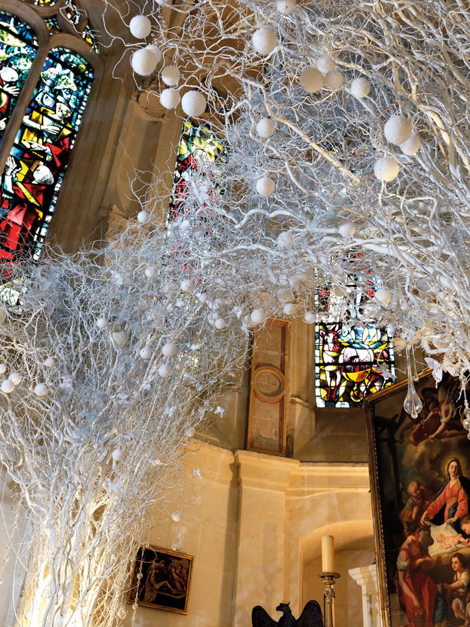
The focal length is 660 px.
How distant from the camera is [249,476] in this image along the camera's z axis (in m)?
7.34

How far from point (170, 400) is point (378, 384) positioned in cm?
410

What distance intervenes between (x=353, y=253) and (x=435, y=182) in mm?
1298

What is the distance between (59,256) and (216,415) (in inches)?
98.0

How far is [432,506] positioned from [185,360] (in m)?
2.37

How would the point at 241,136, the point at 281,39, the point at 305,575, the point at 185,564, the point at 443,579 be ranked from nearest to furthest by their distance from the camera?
1. the point at 281,39
2. the point at 241,136
3. the point at 443,579
4. the point at 185,564
5. the point at 305,575

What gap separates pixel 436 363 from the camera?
2.91 metres

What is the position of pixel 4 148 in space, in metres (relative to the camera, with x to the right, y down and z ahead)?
(-2.47, -1.76, 7.07)

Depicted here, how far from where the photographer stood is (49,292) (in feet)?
17.0

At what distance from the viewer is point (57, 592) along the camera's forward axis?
4.23 m

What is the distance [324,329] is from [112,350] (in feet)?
14.7

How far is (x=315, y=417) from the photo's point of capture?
27.1 ft

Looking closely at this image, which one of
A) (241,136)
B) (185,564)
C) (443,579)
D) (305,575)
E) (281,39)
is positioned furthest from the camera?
(305,575)

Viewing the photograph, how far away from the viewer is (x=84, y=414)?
4.77 meters

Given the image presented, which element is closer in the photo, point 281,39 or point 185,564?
point 281,39

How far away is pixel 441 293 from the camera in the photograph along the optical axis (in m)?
2.64

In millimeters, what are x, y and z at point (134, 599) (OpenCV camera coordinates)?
(-934, 2653, 6221)

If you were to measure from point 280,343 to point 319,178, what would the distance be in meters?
5.08

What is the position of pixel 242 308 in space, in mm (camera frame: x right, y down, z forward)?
(45, -30, 4172)

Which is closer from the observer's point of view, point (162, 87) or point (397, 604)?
point (397, 604)

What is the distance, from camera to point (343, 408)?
823 cm

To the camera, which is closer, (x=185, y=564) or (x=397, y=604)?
(x=397, y=604)

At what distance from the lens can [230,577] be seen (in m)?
6.87
